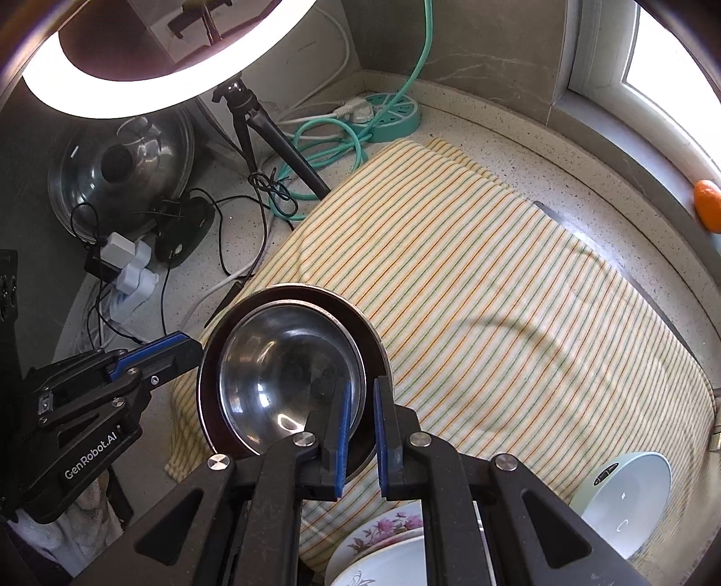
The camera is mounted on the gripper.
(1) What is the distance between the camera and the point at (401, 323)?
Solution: 9.0 in
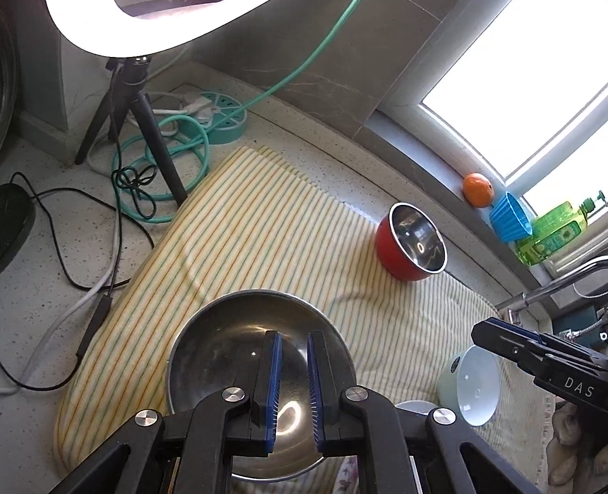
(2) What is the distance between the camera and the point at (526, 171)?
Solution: 19.8 in
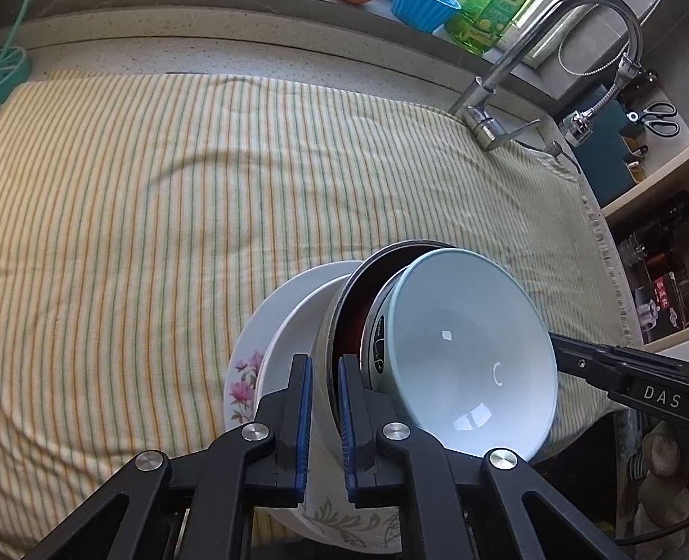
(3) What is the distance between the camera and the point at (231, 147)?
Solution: 10.6 in
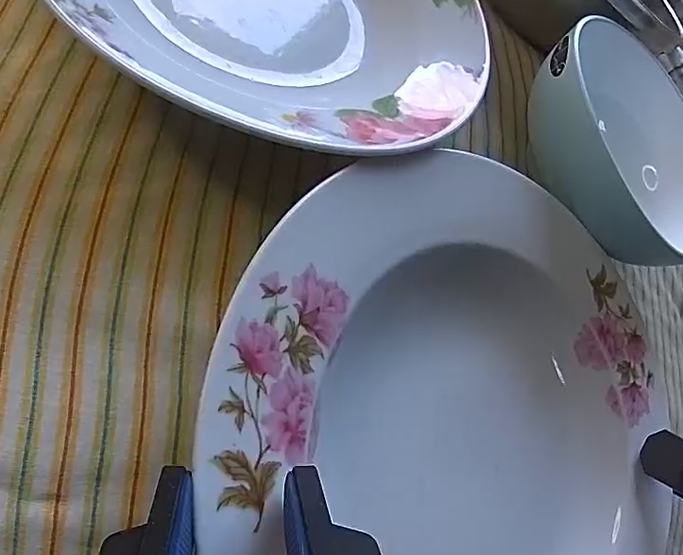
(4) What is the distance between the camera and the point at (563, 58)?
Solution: 7.9 in
